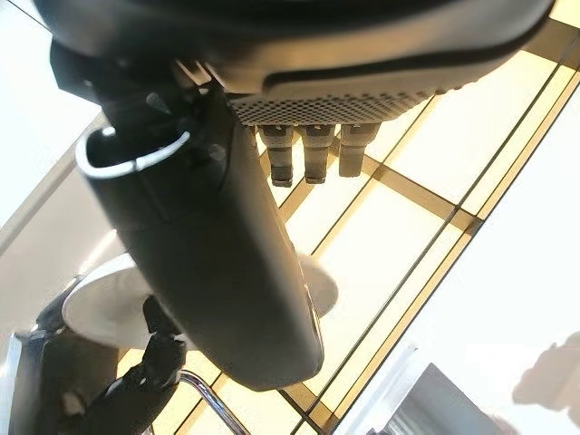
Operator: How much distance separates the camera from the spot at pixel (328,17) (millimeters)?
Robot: 42 millimeters
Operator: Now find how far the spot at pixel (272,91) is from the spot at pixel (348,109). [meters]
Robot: 0.022 meters
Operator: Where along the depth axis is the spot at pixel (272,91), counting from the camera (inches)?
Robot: 2.4 inches
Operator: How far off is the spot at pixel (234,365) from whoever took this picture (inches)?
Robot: 3.2 inches
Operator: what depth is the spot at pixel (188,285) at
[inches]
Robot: 2.5 inches
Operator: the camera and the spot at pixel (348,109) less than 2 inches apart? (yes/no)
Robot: No
